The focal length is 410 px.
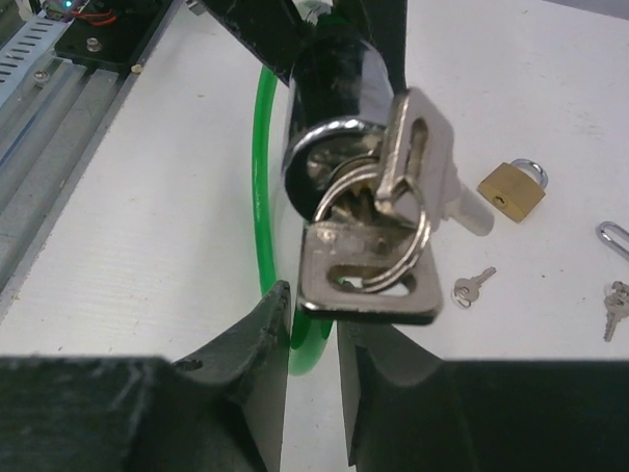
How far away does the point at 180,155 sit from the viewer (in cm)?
33.8

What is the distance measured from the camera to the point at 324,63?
8.4 centimetres

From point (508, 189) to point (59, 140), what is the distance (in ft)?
1.253

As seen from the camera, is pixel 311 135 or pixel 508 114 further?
pixel 508 114

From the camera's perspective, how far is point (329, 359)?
267 millimetres

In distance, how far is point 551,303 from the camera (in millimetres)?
315

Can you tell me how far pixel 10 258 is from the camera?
27.6cm

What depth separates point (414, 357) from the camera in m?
0.080

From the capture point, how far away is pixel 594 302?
32.2 cm

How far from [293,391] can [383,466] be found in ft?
0.650

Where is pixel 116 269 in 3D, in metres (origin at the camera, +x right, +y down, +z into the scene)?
(-0.136, 0.023, 0.279)

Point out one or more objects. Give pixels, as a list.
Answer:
- ring (385, 229)

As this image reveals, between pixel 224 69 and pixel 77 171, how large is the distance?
6.77 inches

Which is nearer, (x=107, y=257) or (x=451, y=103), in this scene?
(x=107, y=257)

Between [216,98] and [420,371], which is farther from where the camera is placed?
[216,98]

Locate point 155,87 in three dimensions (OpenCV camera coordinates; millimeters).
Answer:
(-147, -137, 376)

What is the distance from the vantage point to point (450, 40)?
49.2 cm

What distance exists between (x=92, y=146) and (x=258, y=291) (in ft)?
0.623
